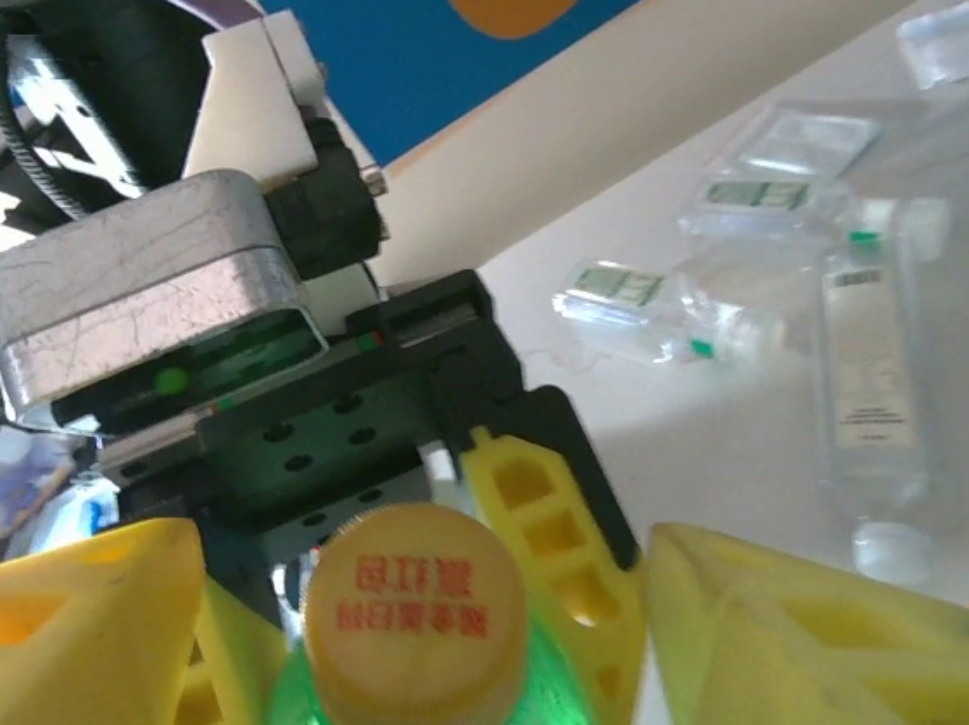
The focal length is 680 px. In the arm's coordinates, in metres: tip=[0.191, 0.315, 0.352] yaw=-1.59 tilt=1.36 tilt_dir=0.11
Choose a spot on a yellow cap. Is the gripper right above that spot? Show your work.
Yellow cap: at (413, 596)
Spot straight below the gripper: (422, 553)
Offset right in the picture ≈ 0.001 m
Offset up in the picture ≈ -0.009 m
Picture right, in the arm's axes = (cos(yaw), sin(yaw)) = (cos(-1.59), sin(-1.59)) = (-0.019, -1.000)
Picture up, in the arm's axes = (-sin(yaw), cos(yaw)) = (1.000, -0.019)
Move = offset right × picture right + offset up × picture up = 0.001 × (-0.019, -1.000) + (-0.009) × (1.000, -0.019) = (-0.009, -0.001) m
Target = tip + move = (0.191, 0.315) + (-0.009, -0.001) = (0.182, 0.314) m
Length of the move = √((-0.009)² + (-0.001)²) = 0.009 m
Lined up (within 0.02 m)? 0.009 < 0.02, so yes
